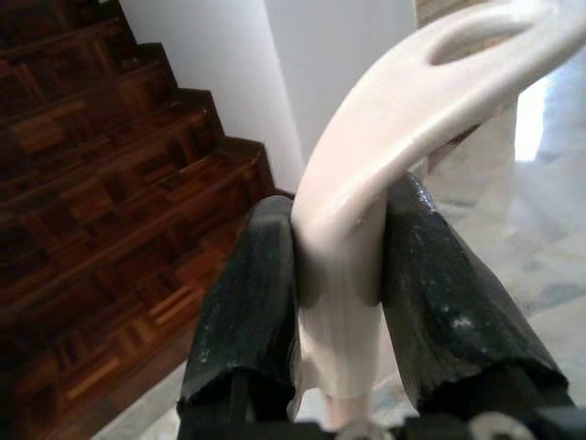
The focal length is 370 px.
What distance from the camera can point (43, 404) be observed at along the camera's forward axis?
826 millimetres

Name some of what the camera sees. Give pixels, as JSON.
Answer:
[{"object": "dustpan handle", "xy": [385, 155]}]

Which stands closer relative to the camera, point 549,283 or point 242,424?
point 242,424

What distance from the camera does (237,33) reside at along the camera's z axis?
3.120 feet

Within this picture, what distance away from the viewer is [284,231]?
0.233 ft

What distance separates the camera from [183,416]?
0.281 ft

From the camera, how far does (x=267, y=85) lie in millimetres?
974

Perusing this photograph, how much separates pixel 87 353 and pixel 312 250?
1.029 metres

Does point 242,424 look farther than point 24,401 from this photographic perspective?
No

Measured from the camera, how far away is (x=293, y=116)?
37.93 inches

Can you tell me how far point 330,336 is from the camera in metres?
0.091

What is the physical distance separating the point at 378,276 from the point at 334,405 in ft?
0.184

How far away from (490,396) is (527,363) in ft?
0.038

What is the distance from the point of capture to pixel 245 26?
0.915m

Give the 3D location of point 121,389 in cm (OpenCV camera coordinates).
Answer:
(-39.2, 39.2, 83.8)

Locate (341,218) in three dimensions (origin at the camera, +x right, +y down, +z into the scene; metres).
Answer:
(0.008, 0.000, 0.065)

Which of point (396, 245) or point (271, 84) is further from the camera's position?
point (271, 84)
